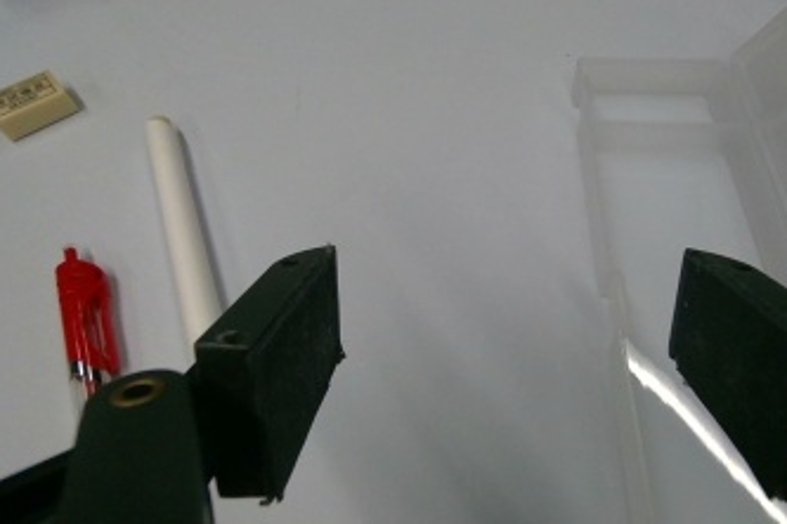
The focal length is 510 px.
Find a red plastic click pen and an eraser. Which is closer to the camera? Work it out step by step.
Red plastic click pen: pixel (81, 282), depth ≈ 19.1 cm
Eraser: pixel (34, 105), depth ≈ 23.8 cm
Comparison: 19.1 < 23.8
Closer: red plastic click pen
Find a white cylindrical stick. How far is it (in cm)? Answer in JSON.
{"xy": [178, 211], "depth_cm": 21.2}
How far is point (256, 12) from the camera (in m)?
0.29
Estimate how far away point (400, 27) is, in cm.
28.5
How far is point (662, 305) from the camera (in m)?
0.20
